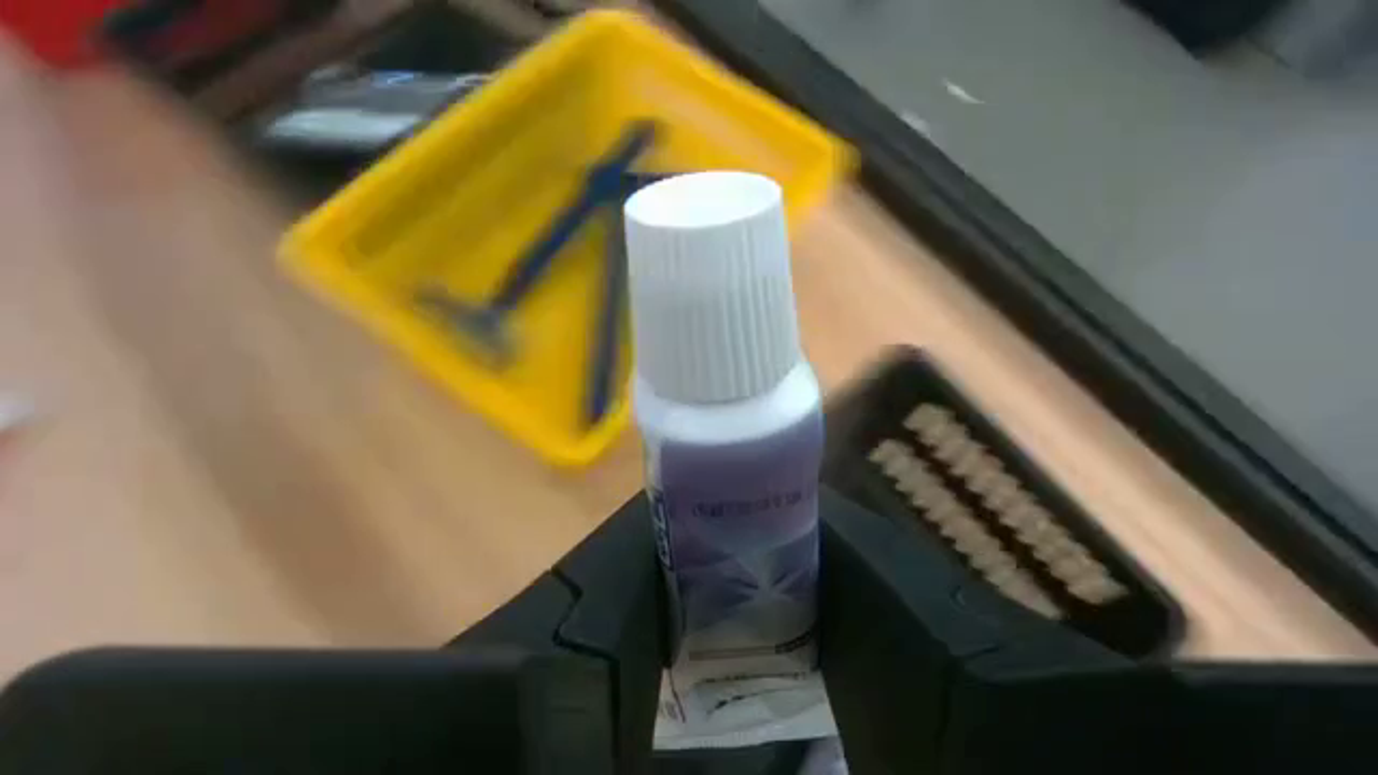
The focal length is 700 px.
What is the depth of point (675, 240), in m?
0.06
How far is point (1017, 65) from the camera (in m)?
1.75
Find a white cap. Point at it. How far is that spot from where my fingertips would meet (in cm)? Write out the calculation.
Where the fingertips would meet: at (751, 511), depth ~ 10.9 cm
White cap: at (715, 326), depth ~ 6.5 cm
Forward = object depth - fingertip depth = 6.5 - 10.9 = -4.4 cm
Right of the fingertips ~ -0.8 cm
Down from the fingertips ~ -2.5 cm
Total distance = sqrt(forward**2 + right**2 + down**2) = sqrt((-4.4)**2 + (-0.8)**2 + (-2.5)**2) = 5.1 cm
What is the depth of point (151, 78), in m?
0.25
